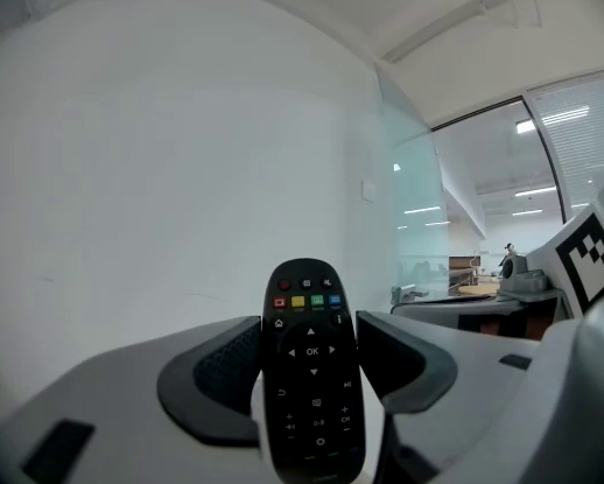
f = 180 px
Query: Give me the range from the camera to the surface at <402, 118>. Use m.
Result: 0.849
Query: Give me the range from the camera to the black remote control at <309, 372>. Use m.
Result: 0.095
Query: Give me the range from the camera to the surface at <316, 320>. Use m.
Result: 0.103
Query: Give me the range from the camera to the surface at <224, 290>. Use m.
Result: 0.428
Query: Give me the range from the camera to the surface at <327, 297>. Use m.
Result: 0.108
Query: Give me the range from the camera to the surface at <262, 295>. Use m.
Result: 0.480
